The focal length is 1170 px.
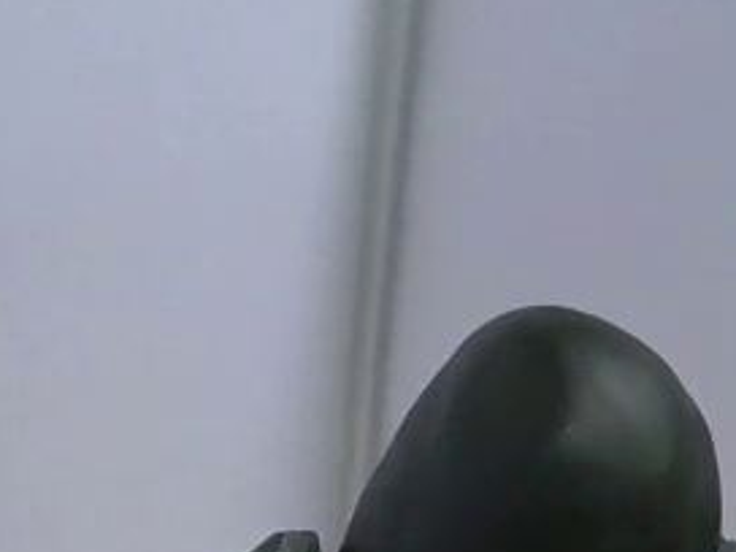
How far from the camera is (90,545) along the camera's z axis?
0.802m

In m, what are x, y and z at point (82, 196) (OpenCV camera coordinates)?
(-0.170, -0.046, 0.742)

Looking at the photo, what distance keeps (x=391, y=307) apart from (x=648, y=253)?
0.774 feet

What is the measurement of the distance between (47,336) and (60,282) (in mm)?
34

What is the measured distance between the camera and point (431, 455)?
0.125m

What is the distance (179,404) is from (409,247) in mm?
234

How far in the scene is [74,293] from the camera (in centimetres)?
75.0

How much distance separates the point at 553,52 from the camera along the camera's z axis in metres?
0.862

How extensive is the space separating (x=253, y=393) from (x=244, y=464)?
0.057 m

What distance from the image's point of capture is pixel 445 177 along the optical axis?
0.932 m

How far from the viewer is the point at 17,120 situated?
69.8 cm

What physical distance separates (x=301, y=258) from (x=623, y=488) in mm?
805

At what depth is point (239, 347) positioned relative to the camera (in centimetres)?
88.1

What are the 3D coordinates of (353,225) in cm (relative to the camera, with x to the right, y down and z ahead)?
(-1.0, -3.8, 95.7)

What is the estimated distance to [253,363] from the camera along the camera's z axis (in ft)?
2.939

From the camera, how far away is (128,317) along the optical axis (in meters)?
0.789

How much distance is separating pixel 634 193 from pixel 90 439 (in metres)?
0.410

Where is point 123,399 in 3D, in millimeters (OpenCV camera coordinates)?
(-162, 84, 801)
